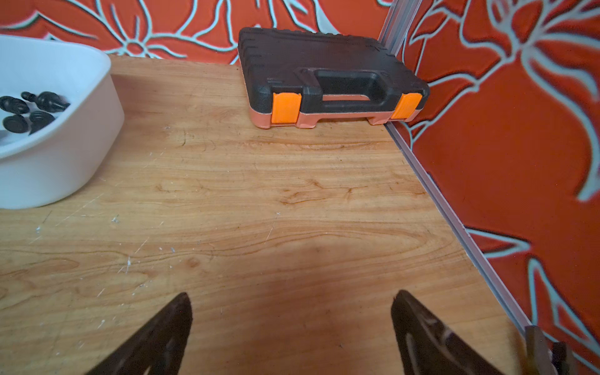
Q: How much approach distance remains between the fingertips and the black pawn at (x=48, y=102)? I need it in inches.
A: Estimated 7.1in.
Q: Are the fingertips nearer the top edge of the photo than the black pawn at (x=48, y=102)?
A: No.
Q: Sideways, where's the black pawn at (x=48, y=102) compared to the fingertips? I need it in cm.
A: It comes to 27.4cm to the left.
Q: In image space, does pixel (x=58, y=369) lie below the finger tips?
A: Yes.
